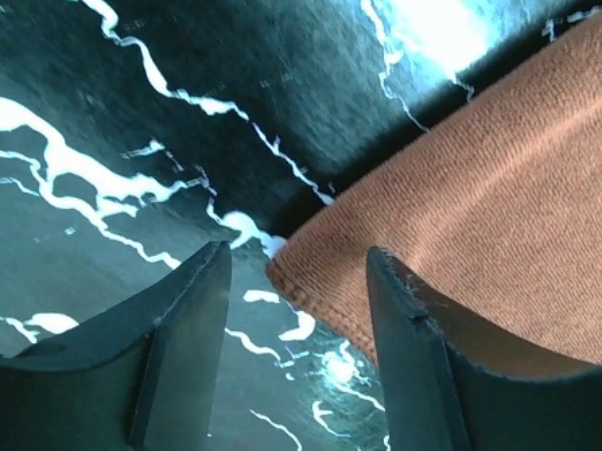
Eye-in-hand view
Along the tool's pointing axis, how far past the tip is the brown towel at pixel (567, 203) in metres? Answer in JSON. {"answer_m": 0.025}
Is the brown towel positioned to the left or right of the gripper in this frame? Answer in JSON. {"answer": "right"}
